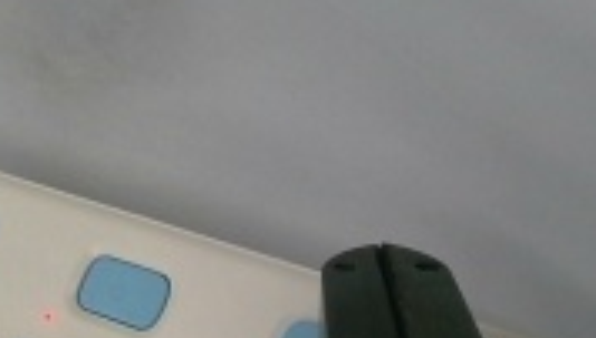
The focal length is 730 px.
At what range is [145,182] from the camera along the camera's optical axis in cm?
18.0

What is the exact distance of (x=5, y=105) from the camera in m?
0.198

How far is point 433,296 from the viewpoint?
89 mm

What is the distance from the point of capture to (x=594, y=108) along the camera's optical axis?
16.5 centimetres

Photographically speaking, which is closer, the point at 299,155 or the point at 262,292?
the point at 262,292

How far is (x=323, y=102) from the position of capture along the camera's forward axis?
0.180 meters

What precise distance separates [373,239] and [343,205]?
1.1cm

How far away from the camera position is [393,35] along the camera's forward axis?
0.184 meters

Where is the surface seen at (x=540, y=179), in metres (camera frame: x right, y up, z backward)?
(0.053, -0.002, -0.160)

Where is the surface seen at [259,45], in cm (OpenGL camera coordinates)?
(-1.0, 3.1, -19.0)

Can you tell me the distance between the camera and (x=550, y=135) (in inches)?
6.46

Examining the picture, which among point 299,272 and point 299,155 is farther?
point 299,155

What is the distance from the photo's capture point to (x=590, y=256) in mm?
151

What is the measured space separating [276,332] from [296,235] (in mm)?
41

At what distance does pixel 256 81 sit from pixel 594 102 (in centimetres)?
8.0

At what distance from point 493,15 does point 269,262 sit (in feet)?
0.290

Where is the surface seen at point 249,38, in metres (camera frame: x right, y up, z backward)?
(-0.012, 0.033, -0.192)

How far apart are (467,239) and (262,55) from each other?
0.231 feet

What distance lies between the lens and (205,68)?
0.626 ft

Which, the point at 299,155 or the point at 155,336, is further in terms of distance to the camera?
the point at 299,155
